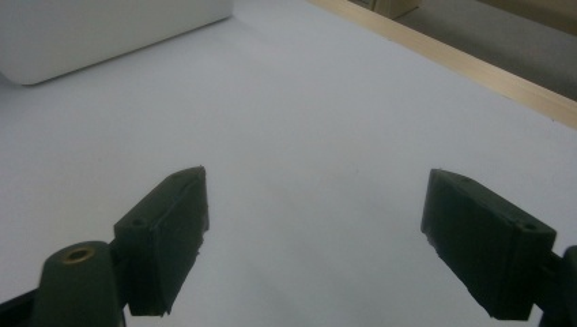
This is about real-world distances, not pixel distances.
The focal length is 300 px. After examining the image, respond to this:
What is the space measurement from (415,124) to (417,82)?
7.2 cm

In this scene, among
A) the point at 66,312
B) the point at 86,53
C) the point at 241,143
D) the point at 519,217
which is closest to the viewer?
the point at 66,312

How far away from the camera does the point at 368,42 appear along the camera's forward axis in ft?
1.245

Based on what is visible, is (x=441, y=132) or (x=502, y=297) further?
(x=441, y=132)

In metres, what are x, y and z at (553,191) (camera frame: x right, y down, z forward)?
(0.218, 0.023, 0.241)

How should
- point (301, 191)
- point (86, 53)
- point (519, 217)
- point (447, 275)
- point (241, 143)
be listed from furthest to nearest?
point (86, 53) → point (241, 143) → point (301, 191) → point (447, 275) → point (519, 217)

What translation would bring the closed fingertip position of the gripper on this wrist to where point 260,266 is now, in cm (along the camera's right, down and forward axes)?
(-2.7, 6.1, 8.2)

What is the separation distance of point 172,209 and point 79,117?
0.263 meters

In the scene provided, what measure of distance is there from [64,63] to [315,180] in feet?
0.908

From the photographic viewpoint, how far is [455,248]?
81mm

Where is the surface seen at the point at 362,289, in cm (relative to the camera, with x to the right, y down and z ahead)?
(4.7, 8.0, 18.8)

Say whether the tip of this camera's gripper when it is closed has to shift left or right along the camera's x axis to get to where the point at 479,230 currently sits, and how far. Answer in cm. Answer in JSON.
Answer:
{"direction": "right", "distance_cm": 3.9}

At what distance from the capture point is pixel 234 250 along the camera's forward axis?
20.1 centimetres

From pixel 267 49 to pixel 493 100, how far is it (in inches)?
10.19

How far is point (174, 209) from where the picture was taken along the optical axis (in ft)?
0.238

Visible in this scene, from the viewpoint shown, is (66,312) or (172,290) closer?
(66,312)

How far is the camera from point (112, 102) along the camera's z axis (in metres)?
0.284

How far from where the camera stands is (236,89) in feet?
1.007

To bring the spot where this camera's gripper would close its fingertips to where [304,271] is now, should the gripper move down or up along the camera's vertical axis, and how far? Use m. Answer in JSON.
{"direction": "down", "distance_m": 0.064}

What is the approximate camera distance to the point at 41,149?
0.804ft

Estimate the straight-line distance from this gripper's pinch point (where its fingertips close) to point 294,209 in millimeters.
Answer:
113

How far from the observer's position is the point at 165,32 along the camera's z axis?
13.66 inches

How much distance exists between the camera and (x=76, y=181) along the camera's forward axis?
227mm

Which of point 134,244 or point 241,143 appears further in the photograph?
point 241,143

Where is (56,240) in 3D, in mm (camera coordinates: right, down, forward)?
(-156, 52, 198)

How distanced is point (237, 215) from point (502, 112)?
11.34 inches

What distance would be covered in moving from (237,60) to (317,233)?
0.227 metres
